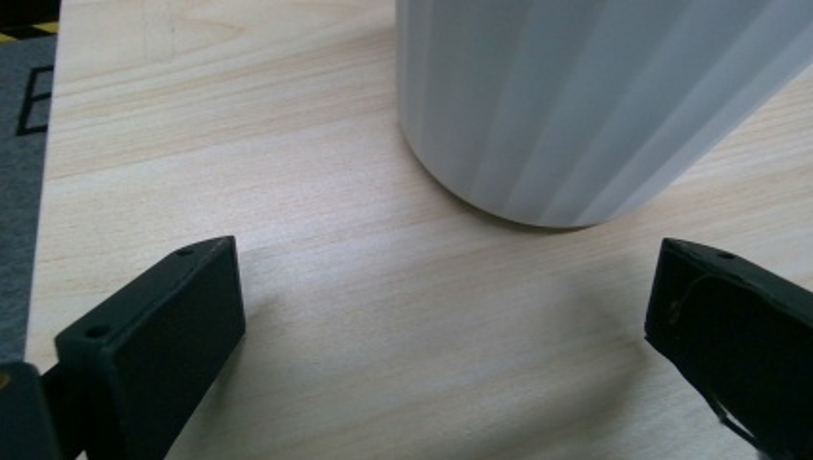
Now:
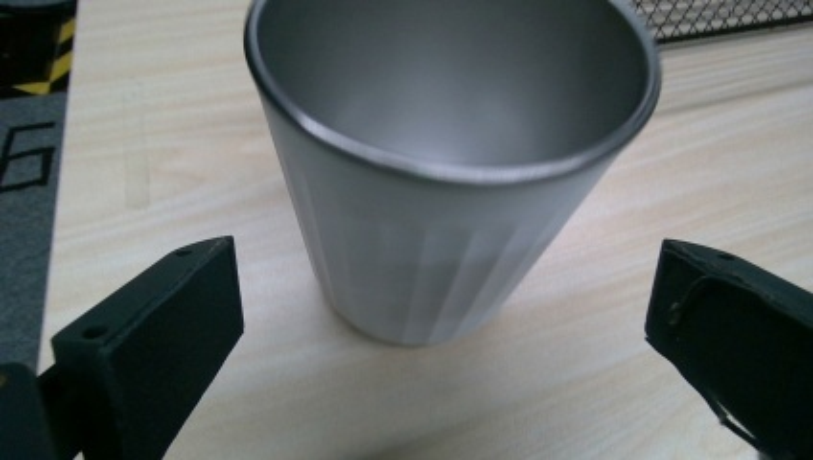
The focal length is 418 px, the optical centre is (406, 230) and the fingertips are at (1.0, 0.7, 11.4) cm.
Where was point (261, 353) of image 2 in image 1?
[333, 237]
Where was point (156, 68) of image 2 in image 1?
out of view
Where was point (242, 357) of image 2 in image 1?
[307, 240]
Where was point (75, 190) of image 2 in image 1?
[79, 40]
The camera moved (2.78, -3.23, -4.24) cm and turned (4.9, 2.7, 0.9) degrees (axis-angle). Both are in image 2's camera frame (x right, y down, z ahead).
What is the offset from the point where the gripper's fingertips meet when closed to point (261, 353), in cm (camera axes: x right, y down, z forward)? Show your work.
In image 1: (333, 237)
Lens distortion: small
With the camera's turn undone = (333, 237) rotated by (-4.9, -2.7, -0.9) degrees = (312, 274)
Shift in y = 274 − 353 = -79 px
Pixels from centre = 274 − 230 = 44 px
Depth = (focal length × move down − pixels from centre × move ahead) ÷ shift = (418 × (-3.23) − 44 × (-4.24)) ÷ (-79) = (-1350.14 − (-186.56)) ÷ (-79) = -1163.58 ÷ (-79) = 14.7 cm
Right of the camera = (x − centre x) × depth ÷ focal length = (261 − 406) × 14.7 ÷ 418 = -5.1 cm
Down from the camera = (y − centre y) × depth ÷ focal length = (353 − 230) × 14.7 ÷ 418 = 4.3 cm
Offset = (right, down, depth) − fingertips = (-5.1, 4.3, 14.7) − (1.0, 0.7, 11.4) = (-6.1, 3.6, 3.3) cm
Between the fingers? no
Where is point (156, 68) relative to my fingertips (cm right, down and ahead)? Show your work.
In image 1: out of view, so can't triangulate
Depth ≈ 22.4 cm
Right of the camera ≈ -13.6 cm
Down from the camera ≈ -8.8 cm
Offset = (right, down, depth) − fingertips = (-13.6, -8.8, 22.4) − (1.0, 0.7, 11.4) = (-14.6, -9.5, 11.0) cm
Between the fingers? no
